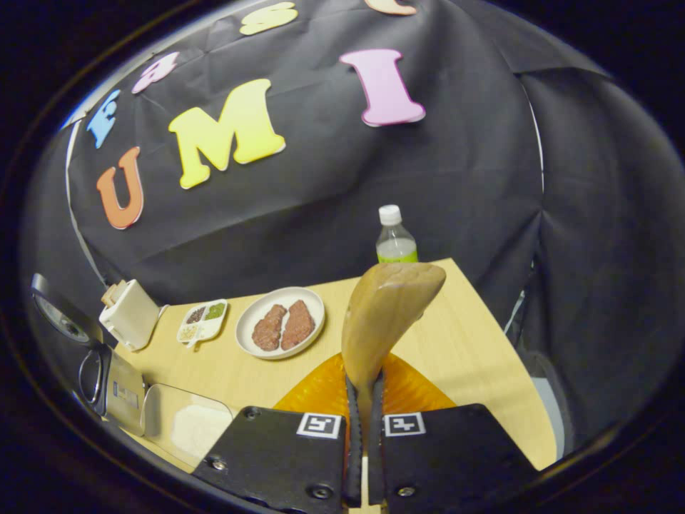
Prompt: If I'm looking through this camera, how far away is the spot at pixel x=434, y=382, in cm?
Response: Around 25.8 centimetres.

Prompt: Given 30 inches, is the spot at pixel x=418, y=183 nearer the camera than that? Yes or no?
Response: Yes.

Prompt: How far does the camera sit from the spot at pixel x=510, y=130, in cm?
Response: Around 43.6 centimetres.

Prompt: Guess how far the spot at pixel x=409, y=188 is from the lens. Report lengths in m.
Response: Around 0.580 metres.

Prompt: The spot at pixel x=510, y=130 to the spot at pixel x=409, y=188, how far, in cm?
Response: Around 40.8 centimetres.

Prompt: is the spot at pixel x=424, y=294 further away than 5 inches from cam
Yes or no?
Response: No.

